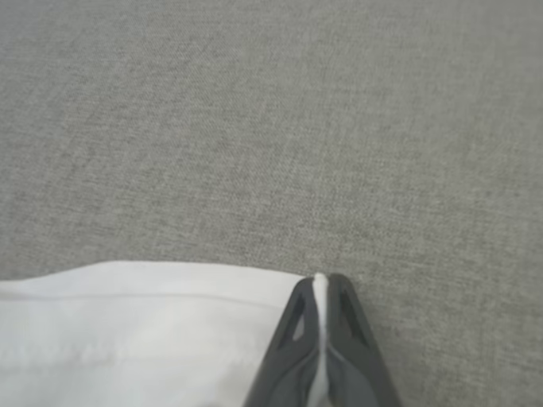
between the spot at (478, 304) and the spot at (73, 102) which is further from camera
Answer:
The spot at (73, 102).
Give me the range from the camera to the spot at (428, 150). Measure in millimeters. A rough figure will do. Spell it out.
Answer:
One hundred thirty-one millimetres.
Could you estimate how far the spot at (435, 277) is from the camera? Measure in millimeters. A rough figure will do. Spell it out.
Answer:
One hundred ten millimetres.
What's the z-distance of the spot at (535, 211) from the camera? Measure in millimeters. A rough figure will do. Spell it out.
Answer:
One hundred thirteen millimetres.
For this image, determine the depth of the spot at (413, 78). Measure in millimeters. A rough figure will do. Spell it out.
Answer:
One hundred fifty millimetres.
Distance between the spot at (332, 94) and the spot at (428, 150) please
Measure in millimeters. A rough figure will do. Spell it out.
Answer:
Forty-four millimetres.
